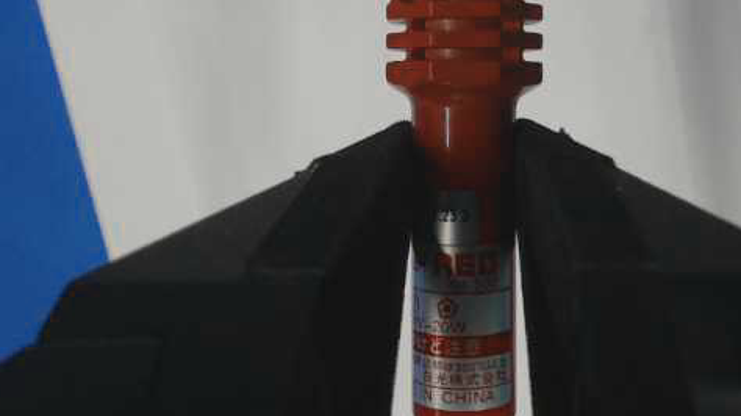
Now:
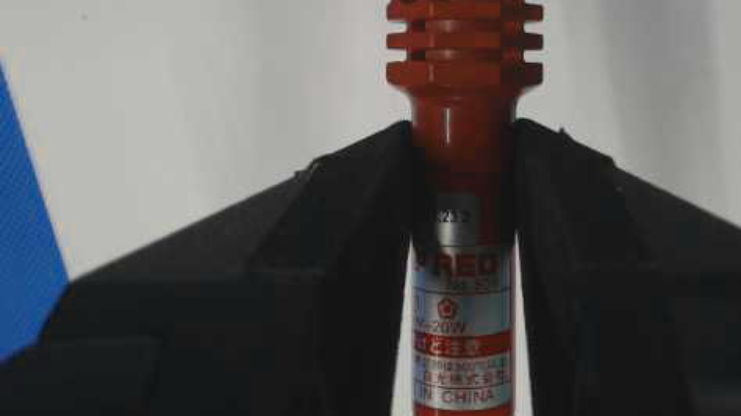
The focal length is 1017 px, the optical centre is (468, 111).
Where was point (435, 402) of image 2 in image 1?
moved
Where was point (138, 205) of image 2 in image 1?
[163, 152]
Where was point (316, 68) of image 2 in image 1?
[322, 24]
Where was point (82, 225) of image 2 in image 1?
[112, 172]
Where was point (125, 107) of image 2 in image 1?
[154, 61]
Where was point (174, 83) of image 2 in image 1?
[197, 39]
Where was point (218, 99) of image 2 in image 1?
[235, 53]
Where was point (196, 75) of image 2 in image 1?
[216, 32]
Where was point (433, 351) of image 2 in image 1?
moved
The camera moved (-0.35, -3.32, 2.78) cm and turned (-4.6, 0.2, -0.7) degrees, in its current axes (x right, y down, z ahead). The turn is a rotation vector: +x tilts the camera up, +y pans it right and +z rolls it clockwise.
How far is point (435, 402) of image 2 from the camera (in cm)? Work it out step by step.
Match in image 1: it moved, so can't triangulate
Estimated depth ~ 15.5 cm
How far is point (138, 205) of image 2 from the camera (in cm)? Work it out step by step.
Match in image 1: (163, 152)
Lens distortion: small
With the camera's turn undone = (163, 152) rotated by (4.6, -0.2, 0.7) degrees = (159, 67)
Shift in y = 67 - 205 = -138 px
Pixels from centre = 67 - 111 = -44 px
Depth = (focal length * move down - pixels from centre * move ahead) / shift = (1017 * (-3.32) - (-44) * 2.78) / (-138) = (-3376.44 - (-122.32)) / (-138) = -3254.12 / (-138) = 23.6 cm
